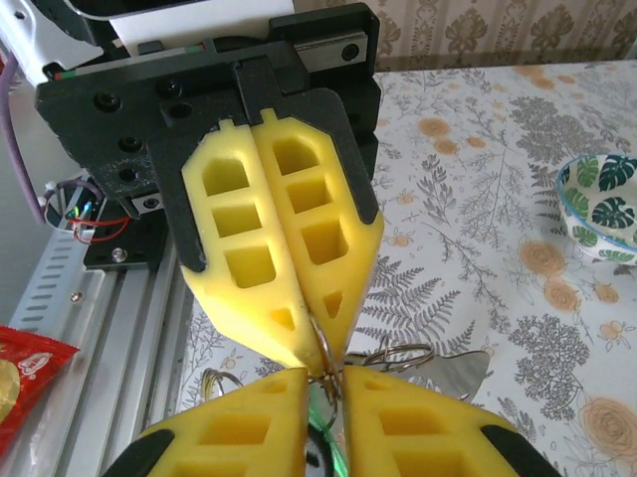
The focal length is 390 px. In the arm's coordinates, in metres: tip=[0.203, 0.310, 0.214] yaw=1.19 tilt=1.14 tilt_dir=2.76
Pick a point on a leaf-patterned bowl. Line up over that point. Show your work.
Leaf-patterned bowl: pixel (595, 183)
Going straight down, the gripper lands at: (326, 386)
Offset right in the image ≈ 0.272 m
Offset up in the image ≈ 0.250 m
Image right, in the arm's axes = (cos(yaw), sin(yaw)) = (cos(1.19), sin(1.19)) = (0.372, 0.928)
Image up, in the arm's axes = (-sin(yaw), cos(yaw)) = (-0.928, 0.372)
Move = offset right × image right + offset up × image up = 0.272 × (0.372, 0.928) + 0.250 × (-0.928, 0.372) = (-0.131, 0.345) m
Goal = tip + move = (0.203, 0.310) + (-0.131, 0.345) = (0.072, 0.655) m
Length of the move = √((-0.131)² + 0.345²) = 0.369 m
Lined up to begin with (within 0.02 m)? 0.369 ≥ 0.02, so no
